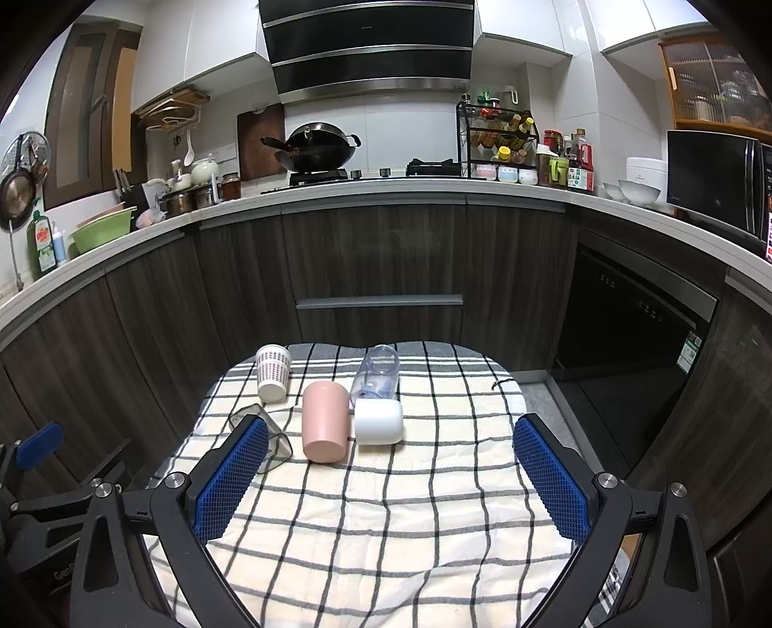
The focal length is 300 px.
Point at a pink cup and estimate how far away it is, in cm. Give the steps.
Position in the image: (325, 400)
Opposite edges: (302, 421), (350, 421)
Size in the image = 350 − 302 = 48 px
Real size ≈ 6.7 cm
Depth = focal length × real size ÷ size in the image = 300 × 6.7 ÷ 48 = 41.9 cm
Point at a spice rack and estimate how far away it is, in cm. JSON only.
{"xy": [473, 123], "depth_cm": 101.2}
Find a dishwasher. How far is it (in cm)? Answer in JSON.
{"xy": [636, 323], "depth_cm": 56.0}
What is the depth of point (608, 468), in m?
0.630
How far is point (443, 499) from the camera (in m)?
0.323
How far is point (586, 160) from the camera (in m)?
0.749
